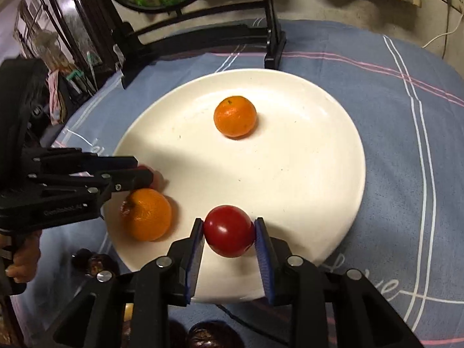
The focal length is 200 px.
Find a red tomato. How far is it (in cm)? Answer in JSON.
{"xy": [229, 230], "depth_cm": 10.7}
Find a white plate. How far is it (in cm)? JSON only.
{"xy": [297, 173], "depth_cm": 17.0}
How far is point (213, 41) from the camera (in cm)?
31.8
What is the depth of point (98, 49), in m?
1.02
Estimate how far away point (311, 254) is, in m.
0.11
